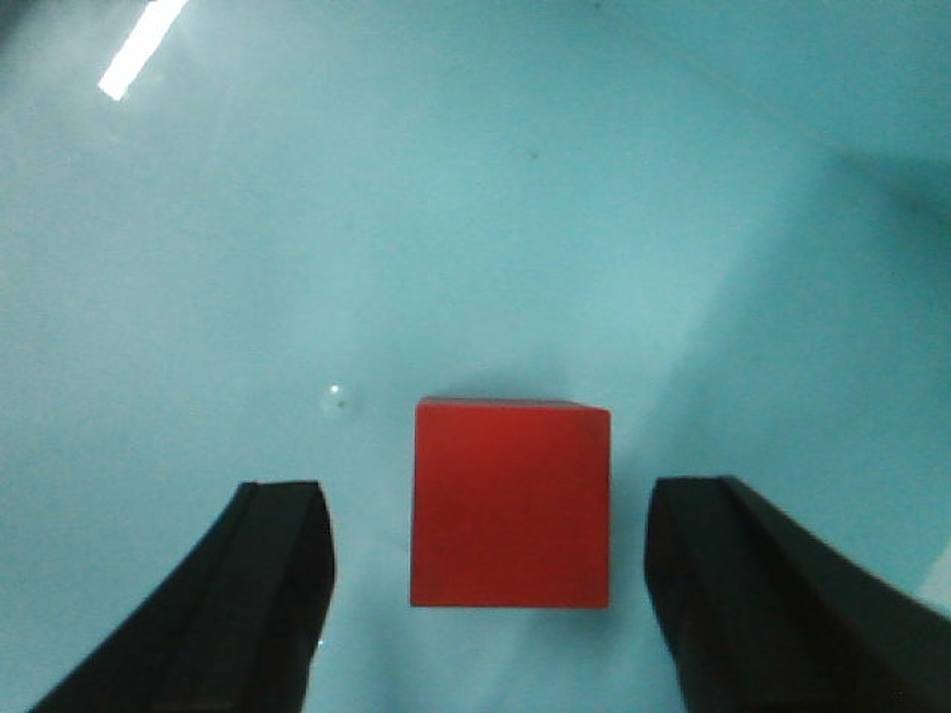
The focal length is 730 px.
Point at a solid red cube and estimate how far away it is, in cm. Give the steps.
Position in the image: (513, 474)
Endpoints: (509, 605), (512, 401)
Size in pixels = √((512 - 509)² + (605 - 401)²) = 204 px
Physical size ≈ 3.8 cm
Depth = focal length · physical size / size in pixels = 730 · 3.8 / 204 = 13.6 cm
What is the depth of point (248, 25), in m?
0.181
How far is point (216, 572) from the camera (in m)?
0.090
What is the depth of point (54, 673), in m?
0.168
